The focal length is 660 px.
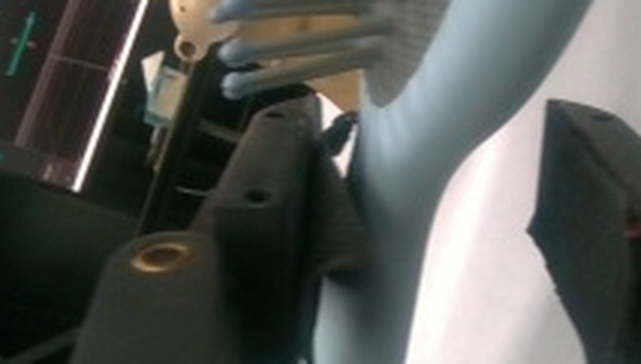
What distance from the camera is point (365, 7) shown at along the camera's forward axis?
0.340ft

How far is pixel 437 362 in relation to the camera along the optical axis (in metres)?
0.183

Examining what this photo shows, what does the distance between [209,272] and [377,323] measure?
0.035m

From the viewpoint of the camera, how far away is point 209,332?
2.68 inches

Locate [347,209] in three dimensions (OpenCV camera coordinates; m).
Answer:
(0.004, 0.004, 0.098)

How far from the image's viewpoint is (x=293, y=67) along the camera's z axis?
10.6 centimetres

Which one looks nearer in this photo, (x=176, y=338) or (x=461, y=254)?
(x=176, y=338)

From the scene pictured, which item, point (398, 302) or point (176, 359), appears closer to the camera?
point (176, 359)

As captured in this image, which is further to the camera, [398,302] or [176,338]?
[398,302]

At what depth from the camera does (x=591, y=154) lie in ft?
0.296

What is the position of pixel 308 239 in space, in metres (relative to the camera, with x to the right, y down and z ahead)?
(-0.001, 0.008, 0.093)

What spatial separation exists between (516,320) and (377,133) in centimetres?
9.2

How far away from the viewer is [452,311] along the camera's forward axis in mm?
199

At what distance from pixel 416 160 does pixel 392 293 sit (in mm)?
22

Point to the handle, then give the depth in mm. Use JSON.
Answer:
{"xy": [425, 209], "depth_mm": 103}

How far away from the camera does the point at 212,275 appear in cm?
7.7

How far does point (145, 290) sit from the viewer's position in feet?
0.250
